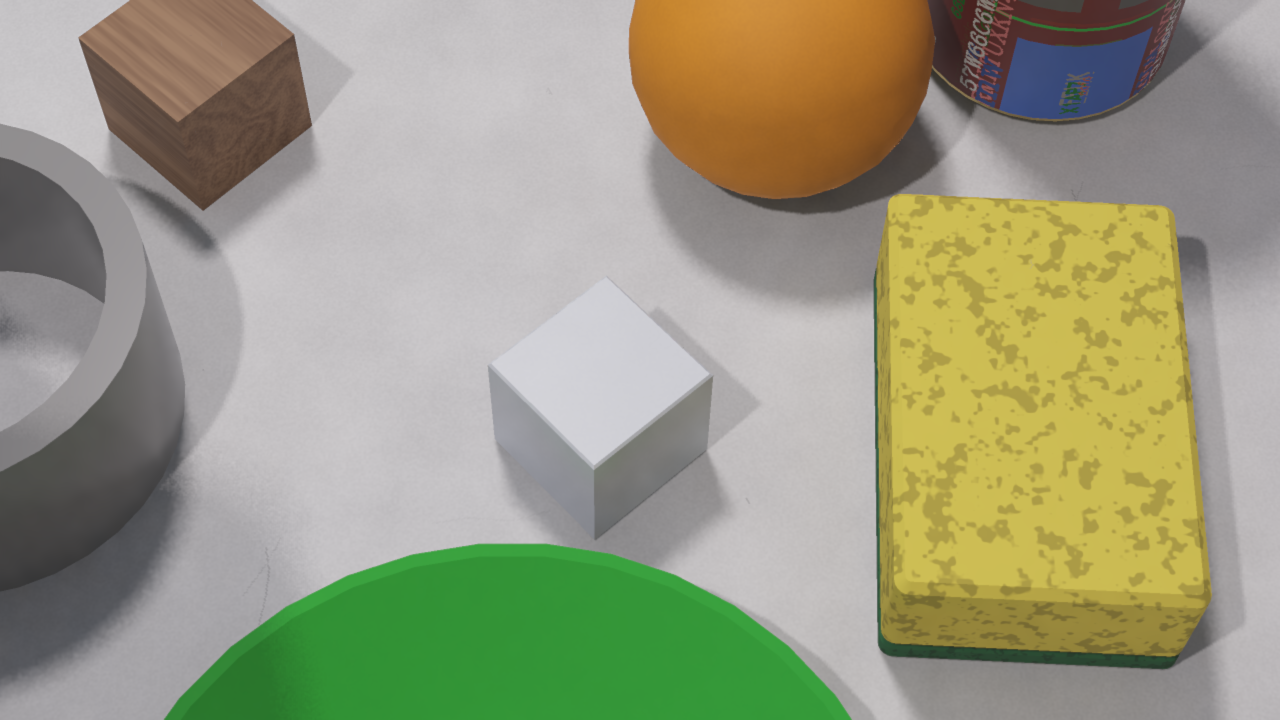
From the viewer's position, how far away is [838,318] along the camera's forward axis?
1.659 feet

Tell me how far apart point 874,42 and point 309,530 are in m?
0.165

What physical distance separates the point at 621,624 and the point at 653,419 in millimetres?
43

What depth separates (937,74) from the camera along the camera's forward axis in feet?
1.782

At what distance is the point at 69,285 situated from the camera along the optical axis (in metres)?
0.508

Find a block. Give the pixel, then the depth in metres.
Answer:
(198, 88), 0.494 metres

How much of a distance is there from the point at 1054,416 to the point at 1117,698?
62mm

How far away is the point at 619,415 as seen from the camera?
45.3 centimetres

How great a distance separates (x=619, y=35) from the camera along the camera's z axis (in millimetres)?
548

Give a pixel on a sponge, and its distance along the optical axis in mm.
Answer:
(1034,435), 451 mm

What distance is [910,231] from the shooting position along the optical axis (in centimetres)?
47.7

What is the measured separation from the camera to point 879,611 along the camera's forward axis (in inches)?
18.19

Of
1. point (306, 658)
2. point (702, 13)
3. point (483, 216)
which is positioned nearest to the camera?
point (306, 658)

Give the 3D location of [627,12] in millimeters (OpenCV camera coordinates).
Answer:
(-3, -89, 552)

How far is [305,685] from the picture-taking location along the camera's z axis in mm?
440

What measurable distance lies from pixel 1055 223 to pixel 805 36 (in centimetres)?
6.9

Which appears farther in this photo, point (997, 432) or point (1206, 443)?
point (1206, 443)

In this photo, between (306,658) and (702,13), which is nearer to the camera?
(306,658)

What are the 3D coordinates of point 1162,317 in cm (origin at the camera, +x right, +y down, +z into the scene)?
(11.3, -0.9, 46.6)
